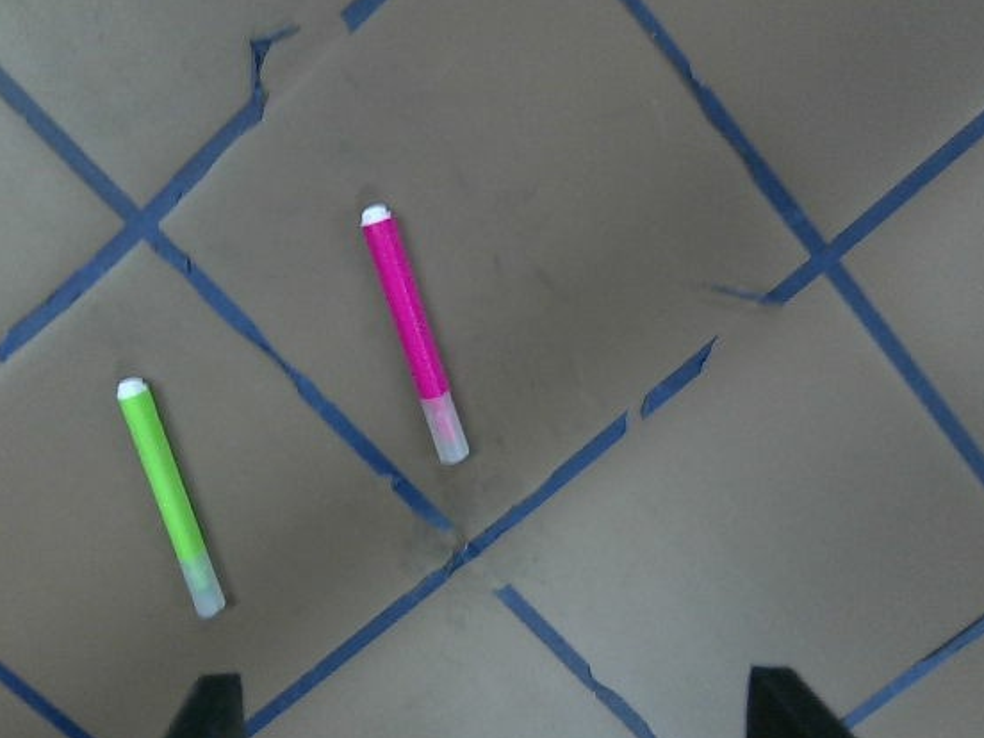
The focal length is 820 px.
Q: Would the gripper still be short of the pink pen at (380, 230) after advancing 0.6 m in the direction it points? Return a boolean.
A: false
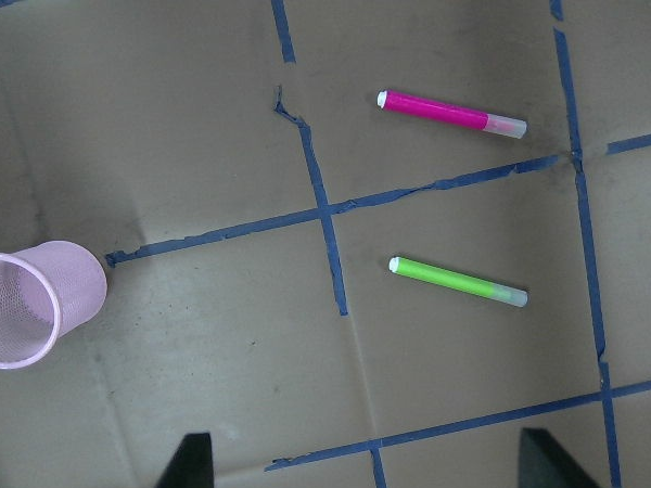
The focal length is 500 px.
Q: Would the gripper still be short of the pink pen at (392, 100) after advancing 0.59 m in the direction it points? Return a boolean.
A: false
